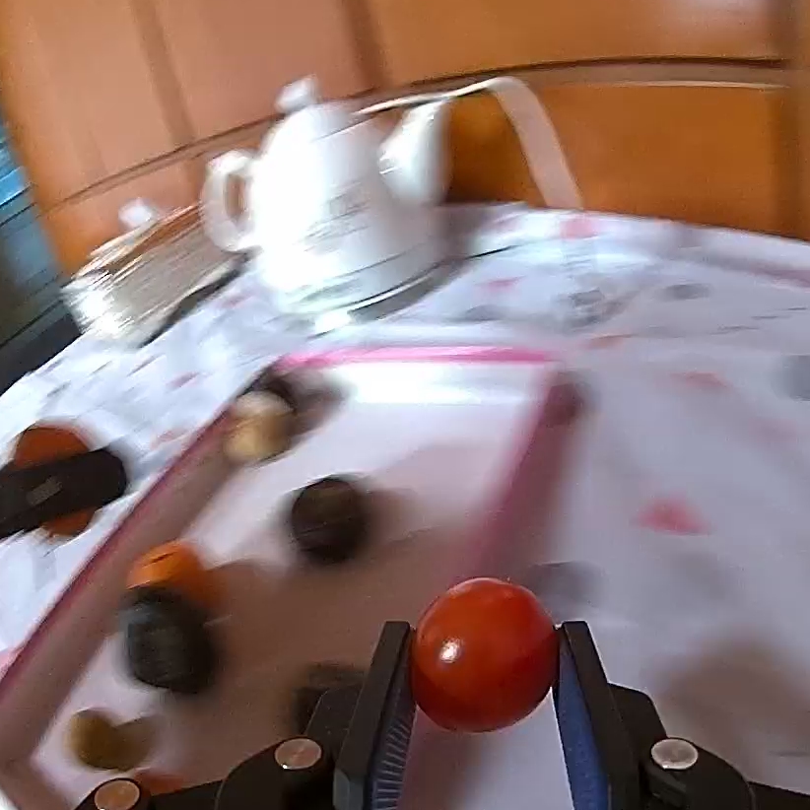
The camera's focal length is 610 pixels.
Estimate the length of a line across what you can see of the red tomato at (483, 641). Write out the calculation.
True span: about 3.0 cm
Edges: (483, 578), (483, 730)
Span in the image = 730 - 578 = 152 px
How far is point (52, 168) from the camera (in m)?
0.964
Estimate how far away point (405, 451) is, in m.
0.314
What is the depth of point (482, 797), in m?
0.175
